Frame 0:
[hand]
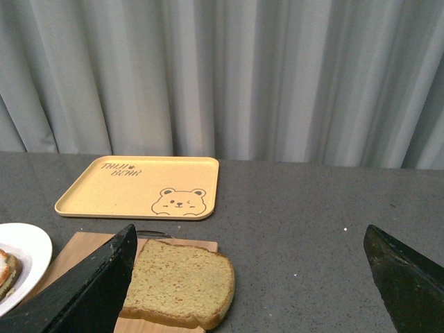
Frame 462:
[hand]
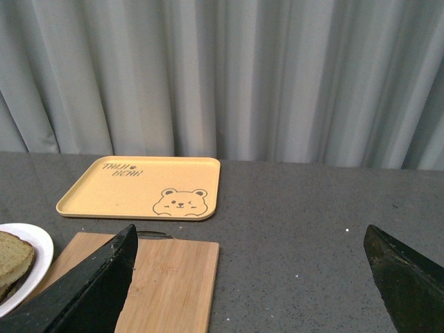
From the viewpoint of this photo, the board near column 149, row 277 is 0.380 m away.
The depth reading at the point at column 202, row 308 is 0.339 m.
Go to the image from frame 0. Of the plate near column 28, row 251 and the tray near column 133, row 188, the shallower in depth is the plate.
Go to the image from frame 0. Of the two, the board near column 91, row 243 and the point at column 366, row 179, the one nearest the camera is the board near column 91, row 243.
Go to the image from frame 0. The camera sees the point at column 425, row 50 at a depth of 0.558 m.
